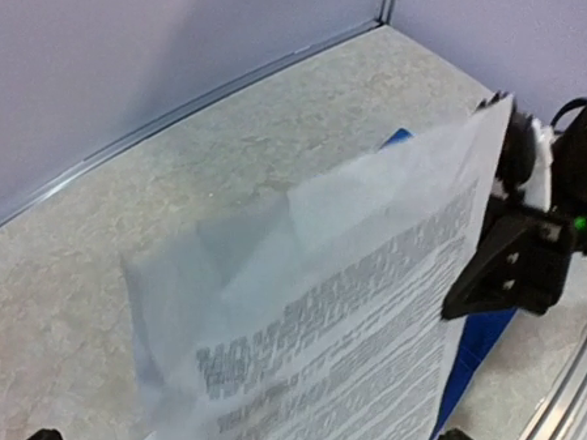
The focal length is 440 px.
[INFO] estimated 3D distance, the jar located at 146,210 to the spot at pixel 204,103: Not in frame.
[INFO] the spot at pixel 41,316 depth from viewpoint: 504 mm.
